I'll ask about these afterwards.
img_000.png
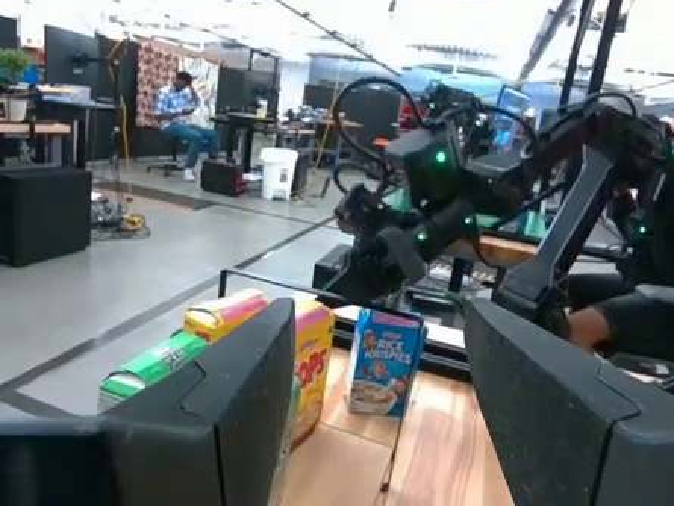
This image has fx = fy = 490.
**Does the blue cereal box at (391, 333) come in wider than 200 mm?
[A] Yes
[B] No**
[B]

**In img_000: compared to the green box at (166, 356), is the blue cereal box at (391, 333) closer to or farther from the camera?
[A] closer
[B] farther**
[B]

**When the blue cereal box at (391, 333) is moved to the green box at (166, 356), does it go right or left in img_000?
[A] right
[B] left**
[B]

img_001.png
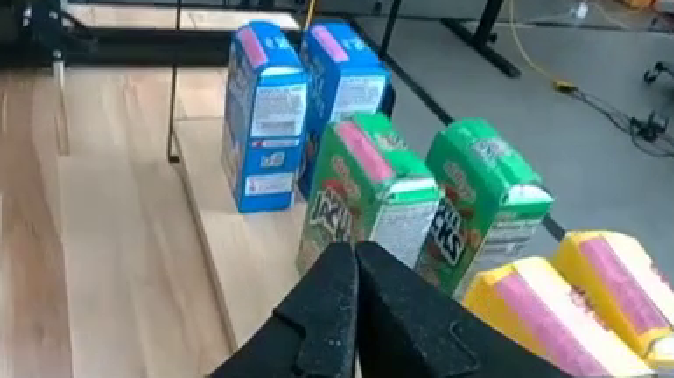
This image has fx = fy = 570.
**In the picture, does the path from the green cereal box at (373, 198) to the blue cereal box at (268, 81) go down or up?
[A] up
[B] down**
[A]

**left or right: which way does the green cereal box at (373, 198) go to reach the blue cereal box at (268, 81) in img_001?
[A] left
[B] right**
[A]

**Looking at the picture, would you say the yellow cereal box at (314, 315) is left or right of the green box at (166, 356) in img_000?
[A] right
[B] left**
[A]

